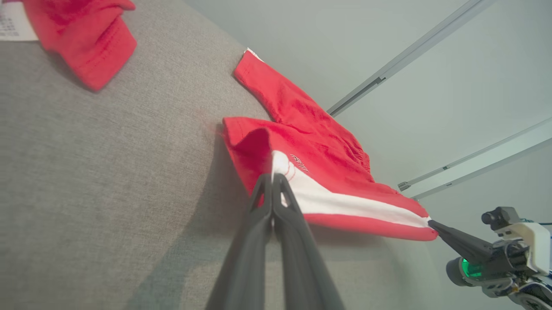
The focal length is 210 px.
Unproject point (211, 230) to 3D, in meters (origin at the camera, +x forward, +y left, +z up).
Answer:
(0.158, 0.046, -0.060)

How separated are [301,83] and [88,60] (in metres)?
0.708

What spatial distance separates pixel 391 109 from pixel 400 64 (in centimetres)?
22.2

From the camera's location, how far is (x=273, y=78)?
0.324 metres

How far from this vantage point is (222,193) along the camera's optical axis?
0.585 feet

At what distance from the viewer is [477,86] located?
859 mm

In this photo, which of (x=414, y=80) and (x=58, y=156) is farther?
(x=414, y=80)

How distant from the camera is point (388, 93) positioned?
858mm

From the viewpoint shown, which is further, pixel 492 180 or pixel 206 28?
pixel 492 180

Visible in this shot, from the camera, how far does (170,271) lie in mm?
130

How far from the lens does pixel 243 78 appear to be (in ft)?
0.915

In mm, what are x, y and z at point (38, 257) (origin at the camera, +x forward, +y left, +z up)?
(94, 111, -51)

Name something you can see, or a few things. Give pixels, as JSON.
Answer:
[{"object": "shorts", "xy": [327, 172]}]

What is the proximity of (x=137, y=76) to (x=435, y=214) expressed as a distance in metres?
1.514

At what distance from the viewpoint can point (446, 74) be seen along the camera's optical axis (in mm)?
803

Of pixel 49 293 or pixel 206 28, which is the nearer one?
pixel 49 293

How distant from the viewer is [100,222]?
0.381 feet
